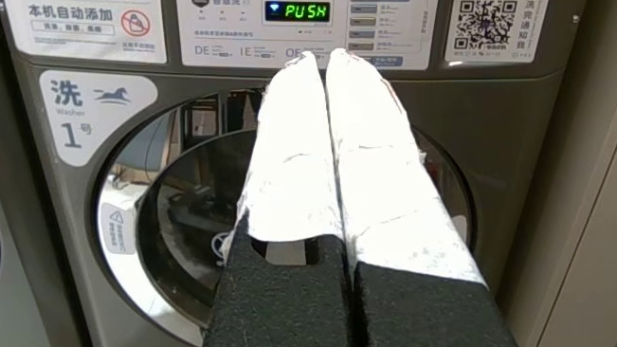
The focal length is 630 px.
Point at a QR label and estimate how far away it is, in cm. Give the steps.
Location: (495, 17)
Opposite edges: (450, 28), (541, 30)
Apparent size = sqrt((541 - 450)^2 + (30 - 28)^2) = 91 px
Physical size: about 10.4 cm
Distance = focal length * physical size / apparent size = 630 * 10.4 / 91 = 72.0 cm
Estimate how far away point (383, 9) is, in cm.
67.2
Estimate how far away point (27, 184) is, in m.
0.925
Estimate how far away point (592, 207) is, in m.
0.808
